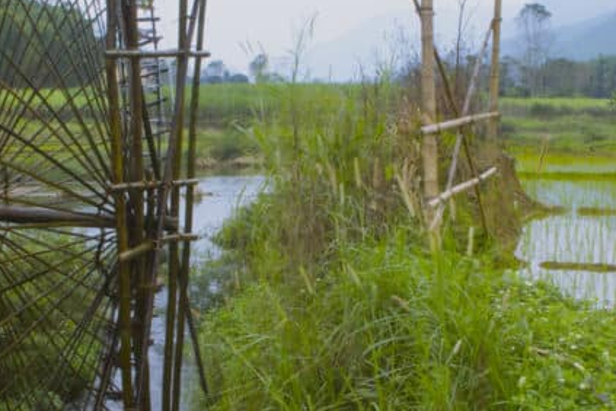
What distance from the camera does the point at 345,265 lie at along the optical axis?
582 cm

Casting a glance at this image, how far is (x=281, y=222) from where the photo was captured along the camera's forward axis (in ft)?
23.3

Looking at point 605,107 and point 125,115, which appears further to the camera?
point 605,107

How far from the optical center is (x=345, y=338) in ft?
17.7

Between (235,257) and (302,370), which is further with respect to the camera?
(235,257)

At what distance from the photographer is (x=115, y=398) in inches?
221

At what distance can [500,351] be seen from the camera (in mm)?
5328

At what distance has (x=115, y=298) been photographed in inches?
227

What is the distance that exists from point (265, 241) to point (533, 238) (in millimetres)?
4415

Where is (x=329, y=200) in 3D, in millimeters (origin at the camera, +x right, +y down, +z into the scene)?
(159, -36, 7106)

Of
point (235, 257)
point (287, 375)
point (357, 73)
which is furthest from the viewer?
point (235, 257)

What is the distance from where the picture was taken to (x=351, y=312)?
5.51 m

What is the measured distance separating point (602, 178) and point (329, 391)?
39.9ft

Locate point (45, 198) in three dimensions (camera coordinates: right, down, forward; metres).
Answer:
(-2.06, -0.05, 7.72)

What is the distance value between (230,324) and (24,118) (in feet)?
8.42

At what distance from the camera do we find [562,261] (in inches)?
393

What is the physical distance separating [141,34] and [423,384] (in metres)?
2.94

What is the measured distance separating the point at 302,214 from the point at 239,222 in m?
5.46

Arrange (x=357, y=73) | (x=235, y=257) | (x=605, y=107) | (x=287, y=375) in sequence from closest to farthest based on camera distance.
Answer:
(x=287, y=375) → (x=357, y=73) → (x=235, y=257) → (x=605, y=107)

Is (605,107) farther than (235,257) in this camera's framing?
Yes

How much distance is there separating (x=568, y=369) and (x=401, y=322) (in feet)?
3.15

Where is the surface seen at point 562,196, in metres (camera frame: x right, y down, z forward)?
(3.82, -0.14, 14.61)

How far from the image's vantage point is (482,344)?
5.26 m
